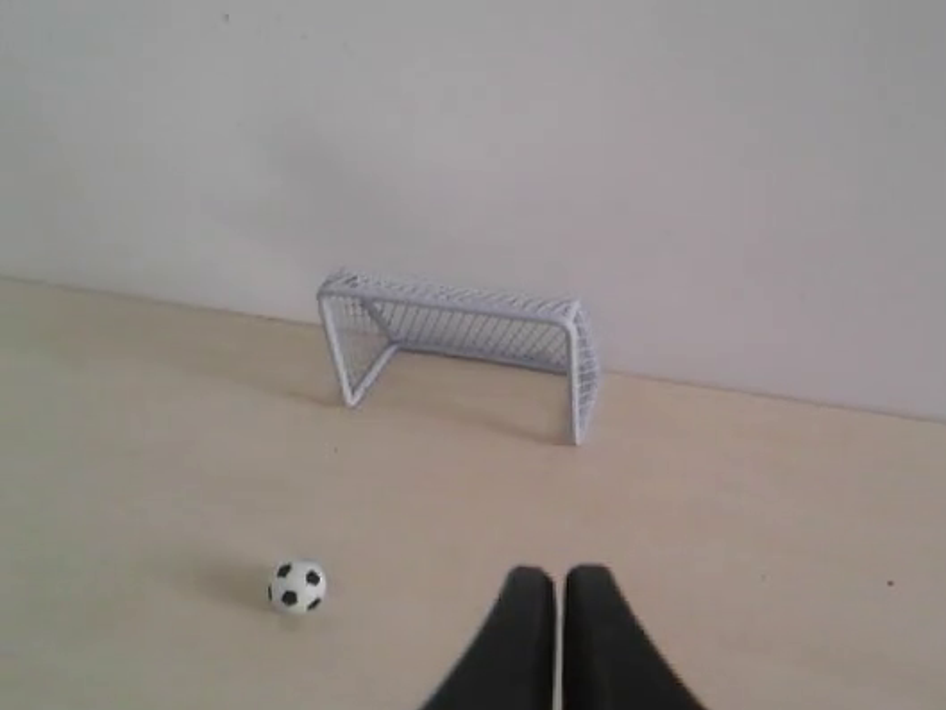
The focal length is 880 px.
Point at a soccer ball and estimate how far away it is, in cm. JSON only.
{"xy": [299, 587], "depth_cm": 55.8}
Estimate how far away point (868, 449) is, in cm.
67.5
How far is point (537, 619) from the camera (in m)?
0.099
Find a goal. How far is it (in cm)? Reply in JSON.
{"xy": [460, 349], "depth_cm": 76.8}
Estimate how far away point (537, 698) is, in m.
0.083
